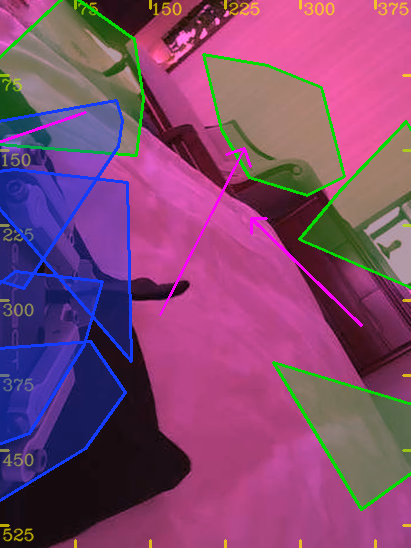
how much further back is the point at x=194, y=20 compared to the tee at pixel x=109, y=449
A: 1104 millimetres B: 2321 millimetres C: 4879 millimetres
C

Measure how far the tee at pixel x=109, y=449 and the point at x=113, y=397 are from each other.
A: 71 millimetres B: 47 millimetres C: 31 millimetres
B

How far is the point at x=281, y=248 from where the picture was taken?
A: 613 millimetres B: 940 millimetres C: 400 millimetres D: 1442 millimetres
D

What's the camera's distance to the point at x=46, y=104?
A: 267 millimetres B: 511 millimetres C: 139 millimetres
B

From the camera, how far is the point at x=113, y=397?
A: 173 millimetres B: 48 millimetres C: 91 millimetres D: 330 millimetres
D

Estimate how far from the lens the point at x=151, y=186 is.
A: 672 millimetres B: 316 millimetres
A

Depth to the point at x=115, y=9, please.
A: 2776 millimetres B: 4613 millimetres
B

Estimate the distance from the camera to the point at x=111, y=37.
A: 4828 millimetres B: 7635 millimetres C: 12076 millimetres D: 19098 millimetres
A

